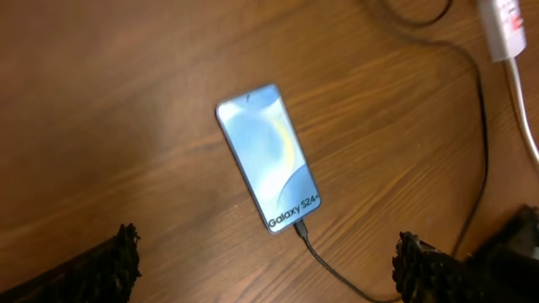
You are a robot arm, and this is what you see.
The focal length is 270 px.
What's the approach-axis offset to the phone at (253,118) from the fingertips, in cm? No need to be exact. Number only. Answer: 21
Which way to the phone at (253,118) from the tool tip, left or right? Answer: left
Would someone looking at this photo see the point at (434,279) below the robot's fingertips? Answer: yes
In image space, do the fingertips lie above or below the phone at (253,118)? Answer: below
